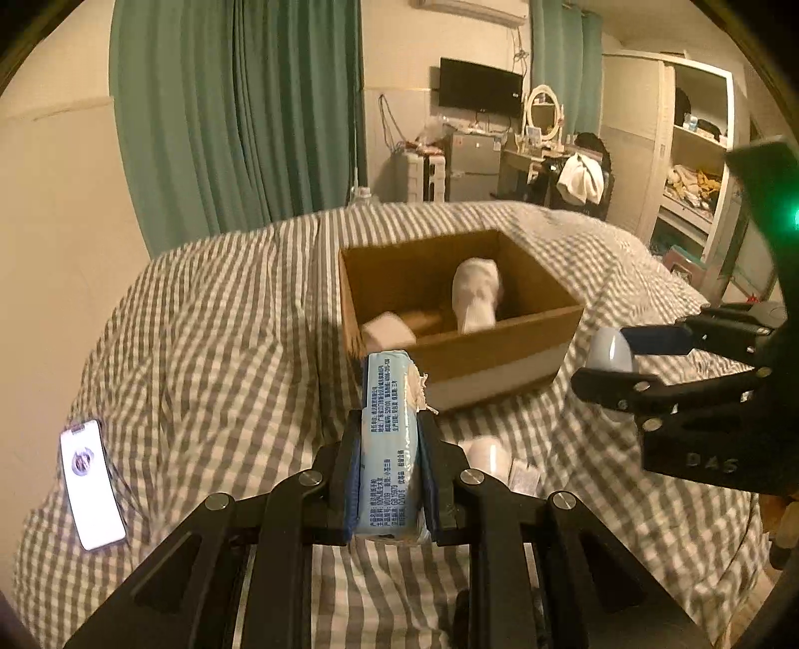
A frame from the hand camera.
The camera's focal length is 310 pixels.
Measure the white roll @ (386, 334) to the grey-and-white checked bedspread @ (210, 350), straight line. (Unit: inches)
7.7 inches
Would you mind estimating how wide the pale blue plastic-wrapped tissue pack is in inches?
0.8 inches
Which one is deeper in the image, the white roll or the pale blue plastic-wrapped tissue pack?
The white roll
distance from camera to the grey-and-white checked bedspread in inches?
11.5 inches
